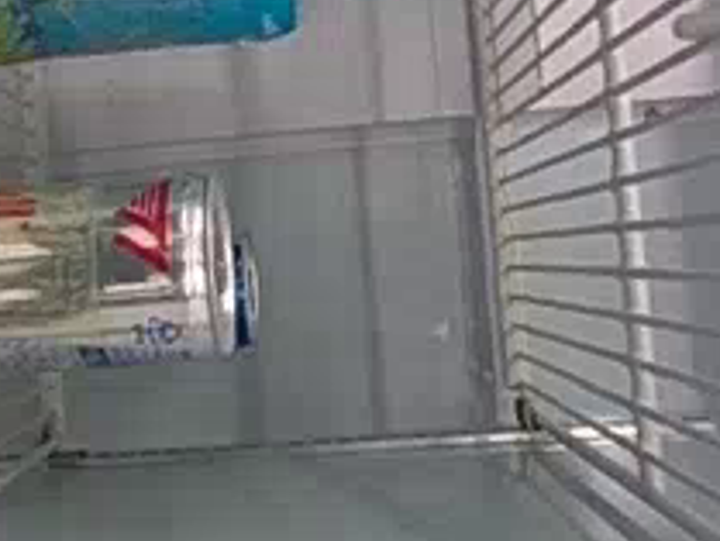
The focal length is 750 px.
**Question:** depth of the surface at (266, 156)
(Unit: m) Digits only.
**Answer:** 0.46

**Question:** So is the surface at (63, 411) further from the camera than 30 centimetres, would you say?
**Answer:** Yes

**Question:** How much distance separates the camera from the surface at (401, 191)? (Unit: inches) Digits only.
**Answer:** 19

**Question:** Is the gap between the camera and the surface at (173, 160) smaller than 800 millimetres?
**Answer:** Yes

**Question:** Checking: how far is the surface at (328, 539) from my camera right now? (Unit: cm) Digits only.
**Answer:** 30

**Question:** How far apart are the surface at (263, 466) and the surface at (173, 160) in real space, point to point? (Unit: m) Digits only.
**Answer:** 0.19

